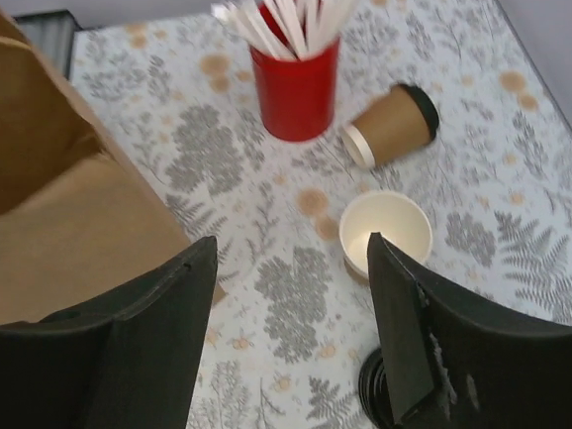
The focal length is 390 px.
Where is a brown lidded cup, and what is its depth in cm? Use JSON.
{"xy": [390, 124], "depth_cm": 46.1}
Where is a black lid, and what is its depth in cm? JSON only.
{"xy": [373, 393], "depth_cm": 35.5}
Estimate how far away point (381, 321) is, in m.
0.130
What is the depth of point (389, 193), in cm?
38.6
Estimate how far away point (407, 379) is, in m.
0.101
